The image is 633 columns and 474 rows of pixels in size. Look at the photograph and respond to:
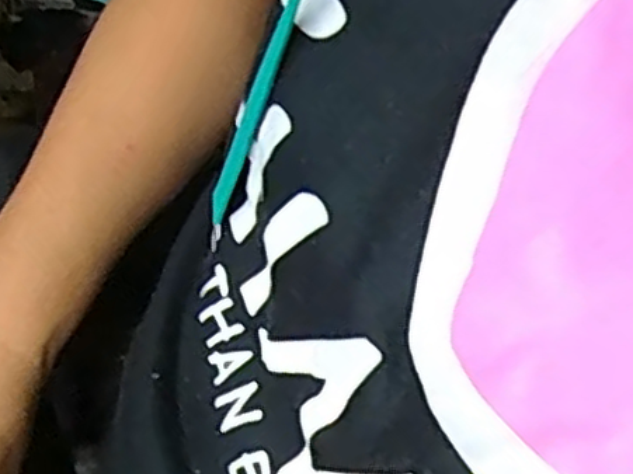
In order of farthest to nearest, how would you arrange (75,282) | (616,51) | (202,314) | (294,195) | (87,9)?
(87,9) → (75,282) → (202,314) → (294,195) → (616,51)

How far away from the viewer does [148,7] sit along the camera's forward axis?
35.2 cm

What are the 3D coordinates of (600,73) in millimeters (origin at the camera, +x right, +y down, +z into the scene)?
(49, -30, 177)

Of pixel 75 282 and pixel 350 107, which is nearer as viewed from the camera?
pixel 350 107

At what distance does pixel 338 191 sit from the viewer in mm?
218

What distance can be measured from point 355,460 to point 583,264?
7.2 cm

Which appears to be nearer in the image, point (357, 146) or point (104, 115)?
point (357, 146)

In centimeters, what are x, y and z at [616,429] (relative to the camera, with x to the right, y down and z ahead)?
(4.9, 3.3, 16.9)

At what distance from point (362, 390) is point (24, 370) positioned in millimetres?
173

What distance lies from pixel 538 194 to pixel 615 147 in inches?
0.74

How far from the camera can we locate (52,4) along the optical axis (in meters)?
0.79

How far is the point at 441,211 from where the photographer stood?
0.20m

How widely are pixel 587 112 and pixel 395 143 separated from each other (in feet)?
0.14

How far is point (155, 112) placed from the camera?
1.155ft

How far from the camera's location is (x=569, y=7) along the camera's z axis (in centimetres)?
17.9

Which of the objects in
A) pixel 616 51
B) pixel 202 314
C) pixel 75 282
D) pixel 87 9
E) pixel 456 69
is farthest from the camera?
pixel 87 9

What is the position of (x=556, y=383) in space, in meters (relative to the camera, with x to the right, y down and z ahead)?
(0.043, 0.027, 0.180)

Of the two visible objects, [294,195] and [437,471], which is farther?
[294,195]

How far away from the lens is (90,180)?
34.6 centimetres

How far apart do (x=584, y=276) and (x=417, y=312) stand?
0.04m

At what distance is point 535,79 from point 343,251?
0.193 feet

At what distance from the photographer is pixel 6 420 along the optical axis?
1.076ft

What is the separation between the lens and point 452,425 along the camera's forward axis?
0.19m
